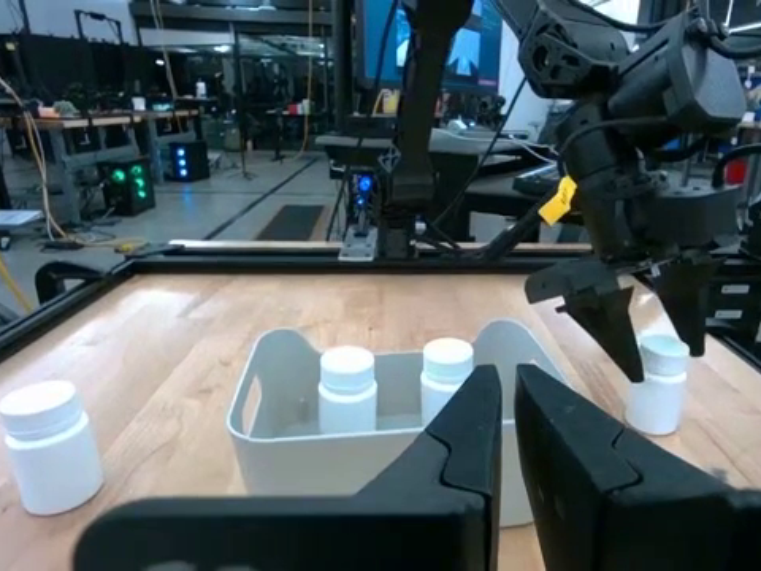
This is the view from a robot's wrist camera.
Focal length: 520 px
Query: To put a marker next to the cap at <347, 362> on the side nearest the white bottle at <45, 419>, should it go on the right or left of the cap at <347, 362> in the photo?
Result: Left
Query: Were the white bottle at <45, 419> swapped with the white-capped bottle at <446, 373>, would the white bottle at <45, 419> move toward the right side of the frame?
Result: Yes
